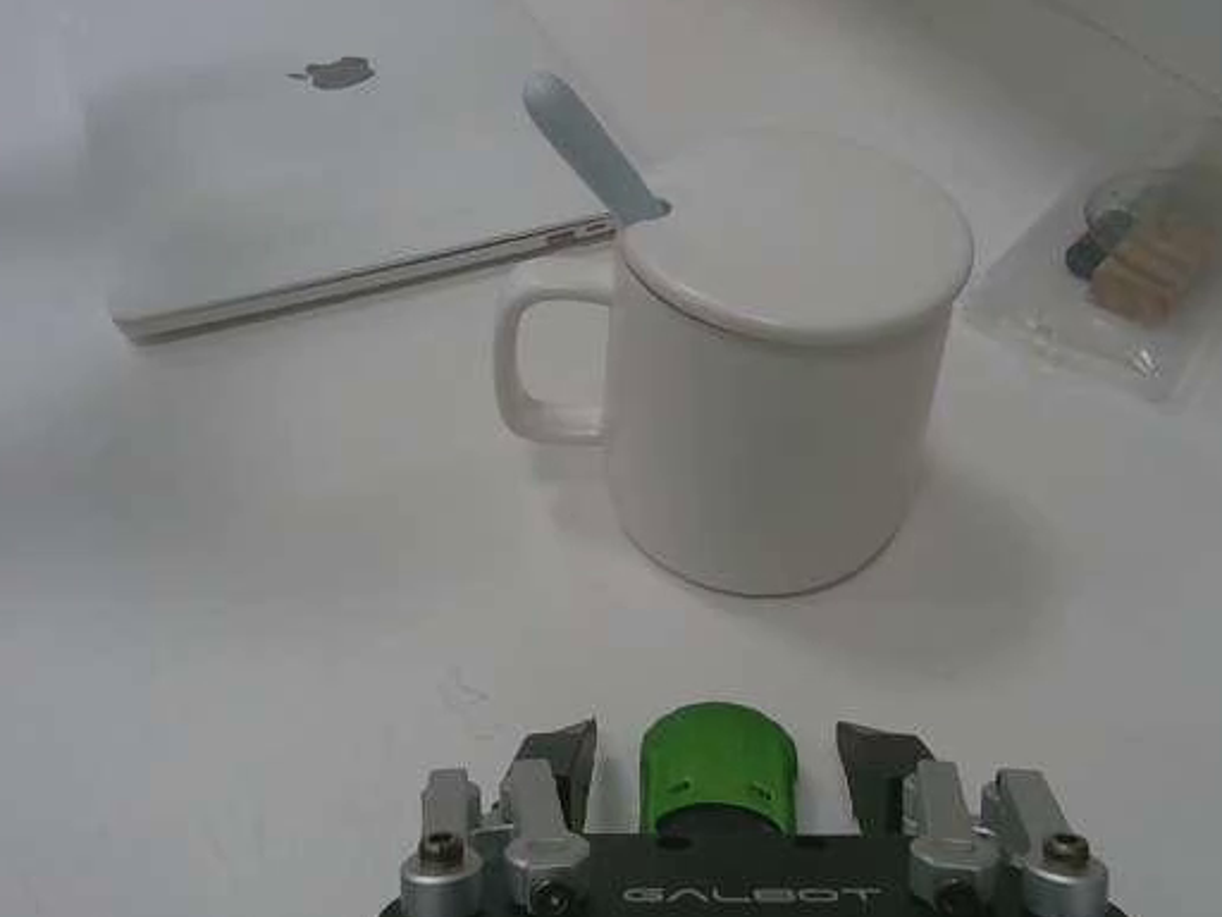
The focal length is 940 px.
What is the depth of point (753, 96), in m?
0.464
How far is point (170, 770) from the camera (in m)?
0.228
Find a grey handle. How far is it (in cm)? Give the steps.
Pixel: (593, 149)
Edges: (532, 80), (647, 221)
Span in pixels = √((647 - 532)² + (221 - 80)²) = 182 px
Actual span ≈ 3.9 cm
Distance from the camera = focal length · actual span / span in pixels = 940 · 3.9 / 182 = 20.1 cm
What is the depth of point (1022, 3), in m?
0.542
